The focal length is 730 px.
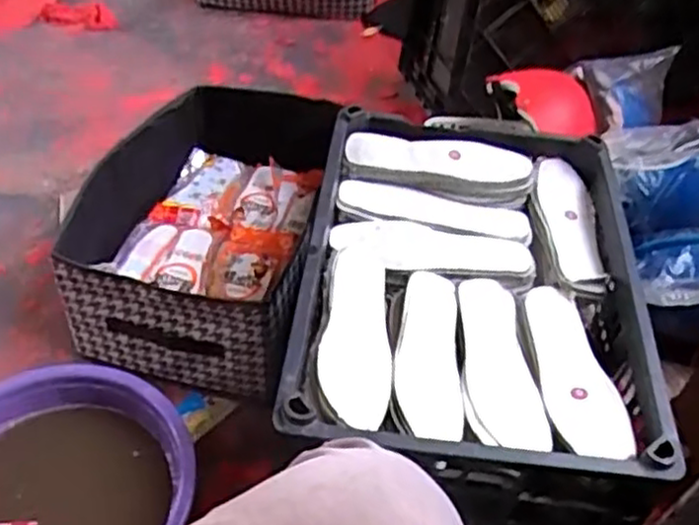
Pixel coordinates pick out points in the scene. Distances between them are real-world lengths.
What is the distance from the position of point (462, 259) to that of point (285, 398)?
12.13 inches

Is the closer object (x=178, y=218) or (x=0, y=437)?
(x=0, y=437)

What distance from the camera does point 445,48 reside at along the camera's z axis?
4.186 feet

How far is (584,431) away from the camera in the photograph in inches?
26.49

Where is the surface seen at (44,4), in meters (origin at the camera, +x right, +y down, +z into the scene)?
(-0.779, -0.660, 1.871)

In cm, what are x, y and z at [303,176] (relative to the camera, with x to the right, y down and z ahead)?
(-7.8, -14.6, 124.0)

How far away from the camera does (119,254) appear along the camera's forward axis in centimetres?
104.5

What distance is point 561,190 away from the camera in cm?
90.8

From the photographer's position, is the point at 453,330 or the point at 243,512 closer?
the point at 243,512

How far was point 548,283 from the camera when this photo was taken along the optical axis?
0.82 meters

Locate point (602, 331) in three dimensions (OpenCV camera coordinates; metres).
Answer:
(0.282, 0.076, 0.814)

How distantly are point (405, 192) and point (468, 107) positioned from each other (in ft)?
1.60

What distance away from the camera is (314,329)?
2.424ft

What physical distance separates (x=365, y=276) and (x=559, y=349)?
0.709 ft

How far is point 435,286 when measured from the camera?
2.669 ft

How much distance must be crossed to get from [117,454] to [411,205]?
17.87 inches

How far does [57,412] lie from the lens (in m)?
0.86

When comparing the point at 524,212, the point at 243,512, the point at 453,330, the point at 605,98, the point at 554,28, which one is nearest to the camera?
the point at 243,512

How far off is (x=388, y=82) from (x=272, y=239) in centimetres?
58.3

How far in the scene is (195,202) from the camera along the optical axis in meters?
1.16

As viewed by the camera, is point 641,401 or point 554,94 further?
point 554,94

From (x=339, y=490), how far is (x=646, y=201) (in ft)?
2.29

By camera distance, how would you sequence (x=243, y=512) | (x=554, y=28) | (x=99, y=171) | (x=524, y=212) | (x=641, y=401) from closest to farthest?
(x=243, y=512)
(x=641, y=401)
(x=524, y=212)
(x=99, y=171)
(x=554, y=28)
